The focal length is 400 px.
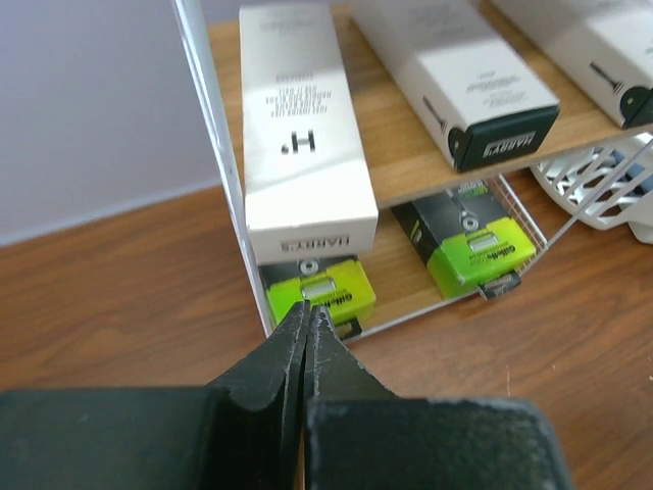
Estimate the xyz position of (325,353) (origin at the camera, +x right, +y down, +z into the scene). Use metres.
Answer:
(-0.002, 0.026, 0.097)

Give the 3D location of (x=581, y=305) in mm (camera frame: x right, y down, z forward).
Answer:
(293, 68, 465)

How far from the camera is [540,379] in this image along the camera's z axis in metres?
0.420

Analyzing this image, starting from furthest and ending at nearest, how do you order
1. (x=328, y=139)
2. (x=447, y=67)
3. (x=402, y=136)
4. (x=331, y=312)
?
(x=331, y=312) > (x=402, y=136) > (x=447, y=67) > (x=328, y=139)

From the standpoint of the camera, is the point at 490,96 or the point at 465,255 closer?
the point at 490,96

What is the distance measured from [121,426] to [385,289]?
1.386 ft

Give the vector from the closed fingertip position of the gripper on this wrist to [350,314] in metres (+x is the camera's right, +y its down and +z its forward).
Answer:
(0.025, 0.040, 0.236)

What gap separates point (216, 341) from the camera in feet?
1.379

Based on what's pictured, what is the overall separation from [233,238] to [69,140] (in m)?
0.196

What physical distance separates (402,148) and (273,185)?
9.5 centimetres

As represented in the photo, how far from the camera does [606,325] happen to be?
1.491 feet

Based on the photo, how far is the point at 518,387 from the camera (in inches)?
16.32

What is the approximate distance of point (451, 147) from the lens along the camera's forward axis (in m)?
0.219

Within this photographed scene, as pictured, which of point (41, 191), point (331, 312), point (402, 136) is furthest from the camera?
point (41, 191)

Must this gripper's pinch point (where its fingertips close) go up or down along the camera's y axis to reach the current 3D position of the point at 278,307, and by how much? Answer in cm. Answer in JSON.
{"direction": "down", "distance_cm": 3.1}

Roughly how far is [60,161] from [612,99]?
0.493 meters

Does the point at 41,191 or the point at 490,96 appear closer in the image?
the point at 490,96

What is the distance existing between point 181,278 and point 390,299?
23.9 cm

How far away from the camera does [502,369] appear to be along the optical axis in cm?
42.3

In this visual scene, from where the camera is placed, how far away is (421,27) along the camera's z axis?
23.8cm

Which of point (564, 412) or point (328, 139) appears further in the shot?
point (564, 412)

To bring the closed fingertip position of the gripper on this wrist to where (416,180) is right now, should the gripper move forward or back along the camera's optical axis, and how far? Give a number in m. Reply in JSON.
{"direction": "forward", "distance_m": 0.074}

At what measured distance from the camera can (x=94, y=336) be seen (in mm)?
416

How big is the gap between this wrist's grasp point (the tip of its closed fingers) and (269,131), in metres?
0.093

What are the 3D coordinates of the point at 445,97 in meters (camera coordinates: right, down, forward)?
(0.059, -0.080, 0.209)

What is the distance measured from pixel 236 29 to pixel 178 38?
0.119 metres

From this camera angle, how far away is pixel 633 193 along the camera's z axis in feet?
1.759
